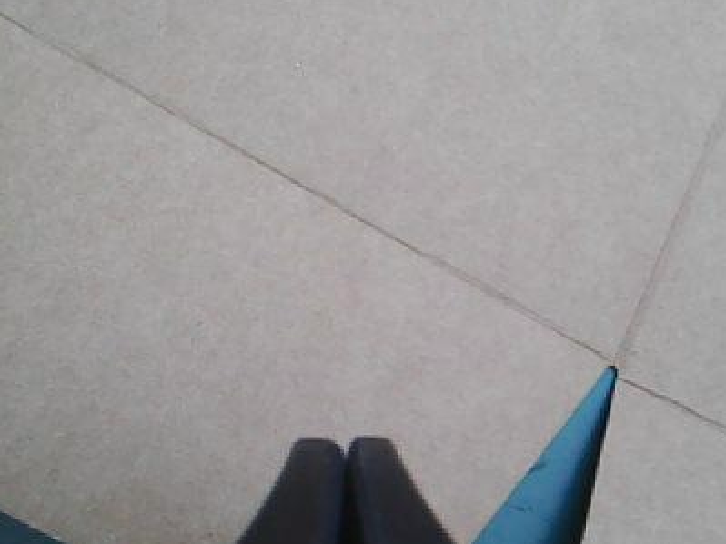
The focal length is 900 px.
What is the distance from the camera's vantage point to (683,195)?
257 millimetres

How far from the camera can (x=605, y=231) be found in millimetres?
251

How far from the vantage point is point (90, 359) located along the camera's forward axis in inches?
8.75

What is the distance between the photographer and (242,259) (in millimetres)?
234

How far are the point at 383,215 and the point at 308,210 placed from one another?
20mm

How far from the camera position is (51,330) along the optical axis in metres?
0.223

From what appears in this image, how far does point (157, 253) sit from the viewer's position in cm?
23.1

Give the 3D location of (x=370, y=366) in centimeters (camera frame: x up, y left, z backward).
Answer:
(-2.4, -0.2, -23.2)

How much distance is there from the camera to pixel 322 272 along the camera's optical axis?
0.236 metres

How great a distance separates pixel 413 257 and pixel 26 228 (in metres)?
0.101

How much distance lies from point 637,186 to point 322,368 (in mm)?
103

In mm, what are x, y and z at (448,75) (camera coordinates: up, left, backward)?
(56, -24, -256)

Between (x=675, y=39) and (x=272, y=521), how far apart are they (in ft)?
0.736

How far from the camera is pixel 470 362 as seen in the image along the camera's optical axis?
23.6 cm

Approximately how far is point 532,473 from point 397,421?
3.7cm

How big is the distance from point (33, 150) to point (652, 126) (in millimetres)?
172

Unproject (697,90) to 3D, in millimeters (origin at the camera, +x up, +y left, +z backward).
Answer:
(53, -97, -267)

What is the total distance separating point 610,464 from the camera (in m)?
0.235
